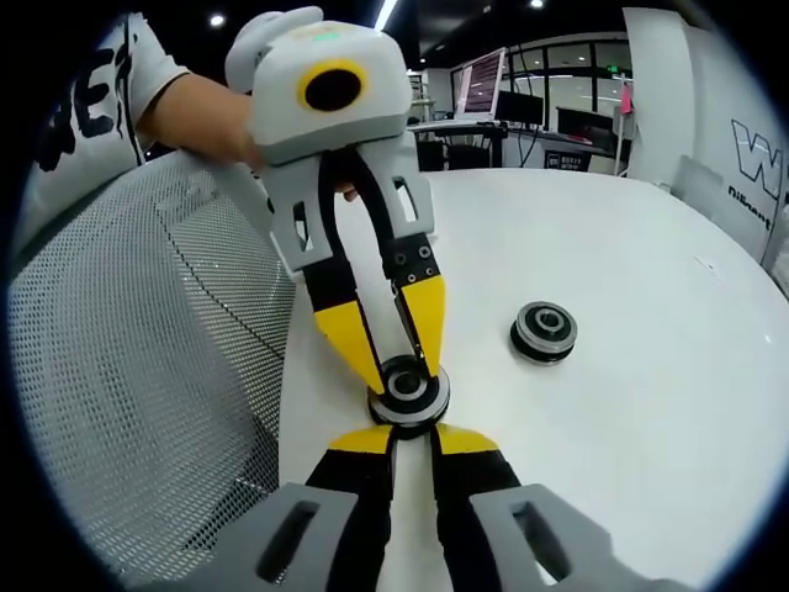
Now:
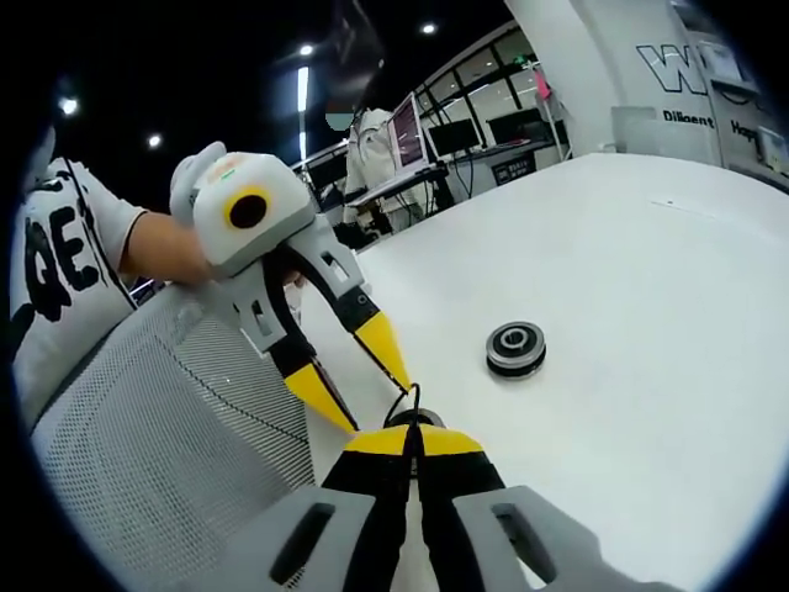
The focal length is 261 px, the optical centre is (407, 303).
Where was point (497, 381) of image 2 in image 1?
[516, 358]
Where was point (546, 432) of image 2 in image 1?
[553, 431]
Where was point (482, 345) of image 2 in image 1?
[510, 316]
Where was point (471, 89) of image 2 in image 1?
[554, 73]
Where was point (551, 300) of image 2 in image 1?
[586, 298]
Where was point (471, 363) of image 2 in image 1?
[493, 330]
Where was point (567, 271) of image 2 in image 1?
[606, 278]
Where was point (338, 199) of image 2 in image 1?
hidden
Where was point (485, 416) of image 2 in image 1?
[496, 390]
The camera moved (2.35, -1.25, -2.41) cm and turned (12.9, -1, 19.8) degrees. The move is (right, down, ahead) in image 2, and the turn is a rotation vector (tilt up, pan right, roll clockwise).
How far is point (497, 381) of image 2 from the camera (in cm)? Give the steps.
Match in image 1: (516, 358)
Lens distortion: too large to triangulate
Depth by eye ≈ 16.5 cm
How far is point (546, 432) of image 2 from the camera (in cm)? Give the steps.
Match in image 1: (553, 431)
Lens distortion: too large to triangulate
Depth by eye ≈ 11.9 cm
